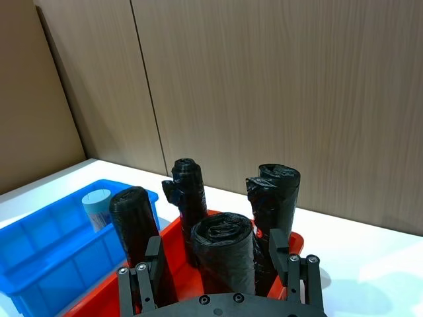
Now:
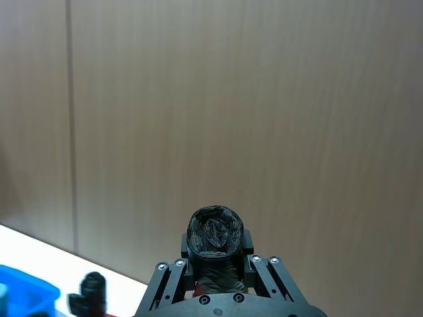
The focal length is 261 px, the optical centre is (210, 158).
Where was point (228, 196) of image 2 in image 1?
[333, 61]
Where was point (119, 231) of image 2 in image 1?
[205, 141]
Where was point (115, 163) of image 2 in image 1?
[189, 64]
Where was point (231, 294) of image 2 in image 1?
on the gripper
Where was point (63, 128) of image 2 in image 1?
[130, 43]
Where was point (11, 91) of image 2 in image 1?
[79, 21]
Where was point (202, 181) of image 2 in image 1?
[295, 52]
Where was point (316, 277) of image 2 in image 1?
out of view
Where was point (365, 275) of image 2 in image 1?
out of view
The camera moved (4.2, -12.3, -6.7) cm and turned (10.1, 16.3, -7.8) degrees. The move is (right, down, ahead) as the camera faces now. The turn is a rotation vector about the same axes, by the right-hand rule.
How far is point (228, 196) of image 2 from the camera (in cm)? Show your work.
Match in image 1: (333, 61)
Lens distortion: small
Without the rotation = (333, 61) rotated by (-10.1, -16.3, 7.8) degrees = (255, 127)
Shift in y = 127 - 196 = -69 px
Pixels from centre = 127 - 158 = -31 px
Depth = (focal length · move down - pixels from centre · move ahead) / shift = (261 · (-12.3) - (-31) · (-6.7)) / (-69) = (-3210.3 - 207.7) / (-69) = -3418 / (-69) = 49.5 cm
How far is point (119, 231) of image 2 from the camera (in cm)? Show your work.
Match in image 1: (205, 141)
Lens distortion: small
Without the rotation = (205, 141) rotated by (-10.1, -16.3, 7.8) degrees = (127, 182)
Shift in y = 182 - 231 = -49 px
Pixels from centre = 182 - 158 = 24 px
Depth = (focal length · move down - pixels from centre · move ahead) / shift = (261 · (-12.3) - 24 · (-6.7)) / (-49) = (-3210.3 - (-160.8)) / (-49) = -3049.5 / (-49) = 62.2 cm
